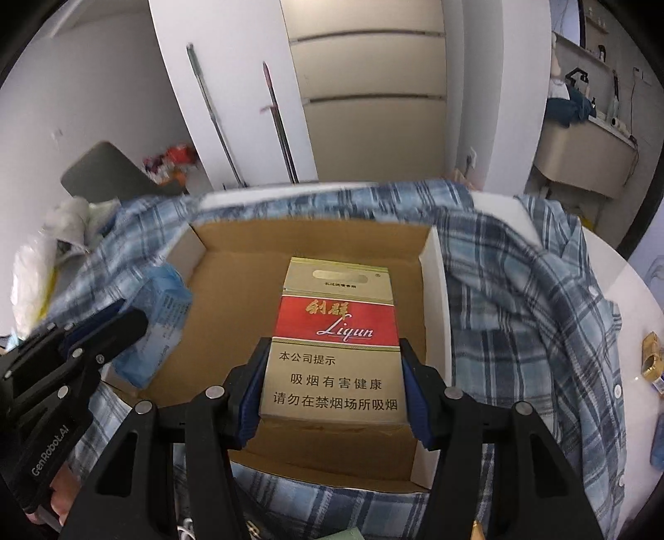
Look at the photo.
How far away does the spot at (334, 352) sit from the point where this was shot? Approximately 10.1 centimetres
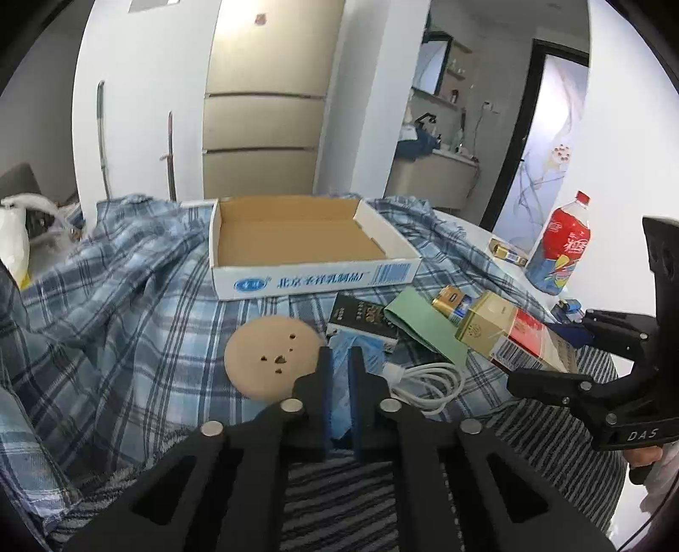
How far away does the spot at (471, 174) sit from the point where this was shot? Approximately 160.6 centimetres
